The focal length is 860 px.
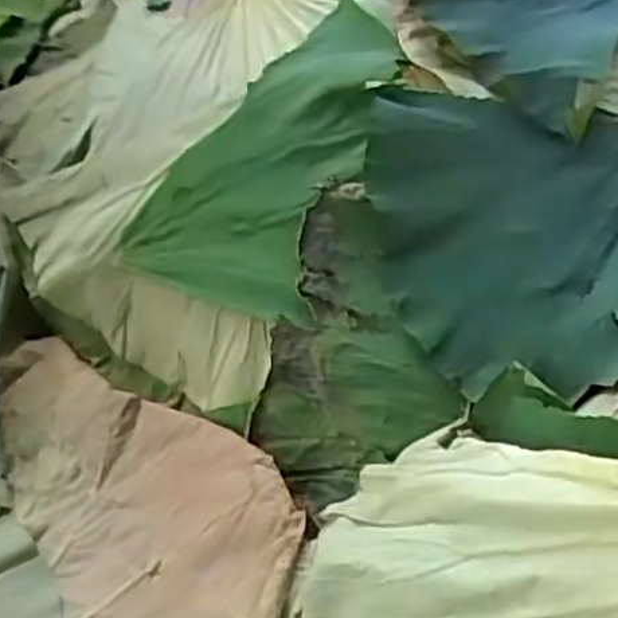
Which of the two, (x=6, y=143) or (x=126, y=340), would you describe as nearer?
(x=126, y=340)

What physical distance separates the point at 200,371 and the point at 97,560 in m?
0.174

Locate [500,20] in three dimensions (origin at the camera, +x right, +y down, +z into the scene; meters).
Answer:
(0.181, -0.273, 0.803)

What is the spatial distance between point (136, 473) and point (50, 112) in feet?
1.626

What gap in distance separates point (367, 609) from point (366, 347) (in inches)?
8.40

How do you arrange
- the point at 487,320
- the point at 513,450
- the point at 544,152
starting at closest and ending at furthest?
the point at 513,450 < the point at 487,320 < the point at 544,152

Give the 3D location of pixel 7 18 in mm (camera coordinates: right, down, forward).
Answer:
(-481, -464, 1375)

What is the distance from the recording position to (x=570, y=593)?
1.638ft

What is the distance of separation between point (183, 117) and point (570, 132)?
1.159 ft

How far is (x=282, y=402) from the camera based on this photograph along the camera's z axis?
71.4 cm

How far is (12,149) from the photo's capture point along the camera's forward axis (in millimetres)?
1037

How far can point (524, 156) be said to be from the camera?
2.481 feet

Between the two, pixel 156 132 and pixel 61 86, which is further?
pixel 61 86

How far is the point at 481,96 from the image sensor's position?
0.771m

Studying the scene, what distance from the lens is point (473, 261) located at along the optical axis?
0.718 meters

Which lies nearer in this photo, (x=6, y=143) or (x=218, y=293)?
(x=218, y=293)

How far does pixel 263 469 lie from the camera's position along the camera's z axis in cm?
68.0

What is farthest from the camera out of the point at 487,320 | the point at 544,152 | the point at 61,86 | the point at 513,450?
the point at 61,86

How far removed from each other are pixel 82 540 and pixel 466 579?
342 millimetres

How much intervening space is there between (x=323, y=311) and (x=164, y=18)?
18.07 inches

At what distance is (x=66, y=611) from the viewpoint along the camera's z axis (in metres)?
0.677

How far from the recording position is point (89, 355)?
84.6 centimetres

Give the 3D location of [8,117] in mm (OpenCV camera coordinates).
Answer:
(-369, -235, 1063)
